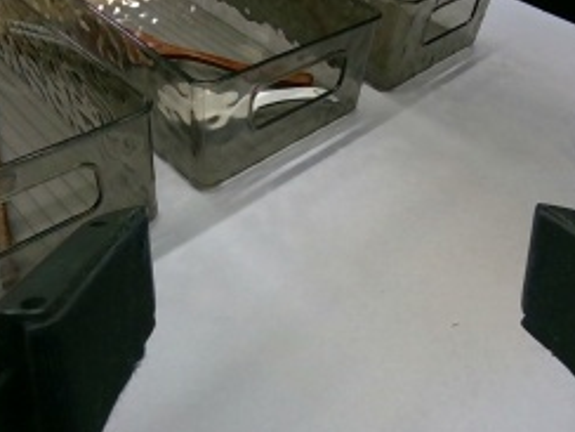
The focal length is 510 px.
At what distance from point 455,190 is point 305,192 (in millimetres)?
103

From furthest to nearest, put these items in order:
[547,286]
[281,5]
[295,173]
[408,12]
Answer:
1. [281,5]
2. [408,12]
3. [295,173]
4. [547,286]

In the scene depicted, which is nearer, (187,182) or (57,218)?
(57,218)

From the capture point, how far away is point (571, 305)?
8.3cm

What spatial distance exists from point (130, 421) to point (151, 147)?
0.124 meters

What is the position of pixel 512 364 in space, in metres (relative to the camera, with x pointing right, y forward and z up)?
(0.111, 0.251, -0.073)

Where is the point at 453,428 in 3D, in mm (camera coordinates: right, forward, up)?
(74, 226, -94)

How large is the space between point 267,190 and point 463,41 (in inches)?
10.48

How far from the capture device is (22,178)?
20.8 cm

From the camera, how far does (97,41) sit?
310mm

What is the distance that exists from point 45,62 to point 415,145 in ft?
0.820

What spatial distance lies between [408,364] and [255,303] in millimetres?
80

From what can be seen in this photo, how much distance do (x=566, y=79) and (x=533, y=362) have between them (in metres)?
0.317

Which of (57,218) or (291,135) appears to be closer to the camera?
(57,218)

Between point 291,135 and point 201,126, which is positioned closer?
point 201,126

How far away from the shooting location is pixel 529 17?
54.5 centimetres

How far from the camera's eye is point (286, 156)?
1.113 ft

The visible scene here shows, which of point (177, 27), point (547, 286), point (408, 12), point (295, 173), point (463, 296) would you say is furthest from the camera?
point (177, 27)

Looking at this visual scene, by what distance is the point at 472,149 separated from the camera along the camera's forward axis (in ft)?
1.209

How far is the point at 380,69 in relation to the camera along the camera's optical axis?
1.305ft

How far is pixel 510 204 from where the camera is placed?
13.11 inches

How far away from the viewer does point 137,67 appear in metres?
0.290

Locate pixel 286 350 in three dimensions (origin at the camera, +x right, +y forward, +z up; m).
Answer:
(0.000, 0.244, -0.063)
